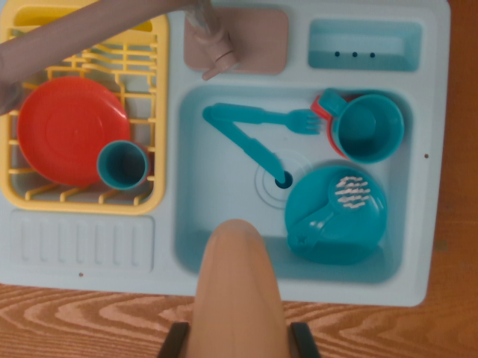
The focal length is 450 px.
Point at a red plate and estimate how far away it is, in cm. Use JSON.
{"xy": [72, 115], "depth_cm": 42.8}
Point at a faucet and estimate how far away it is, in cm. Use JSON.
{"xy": [25, 55], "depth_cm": 21.1}
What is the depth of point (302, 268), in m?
0.43
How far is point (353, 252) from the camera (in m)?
0.45
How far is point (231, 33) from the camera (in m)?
0.37
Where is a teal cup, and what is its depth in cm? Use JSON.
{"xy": [123, 164], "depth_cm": 43.3}
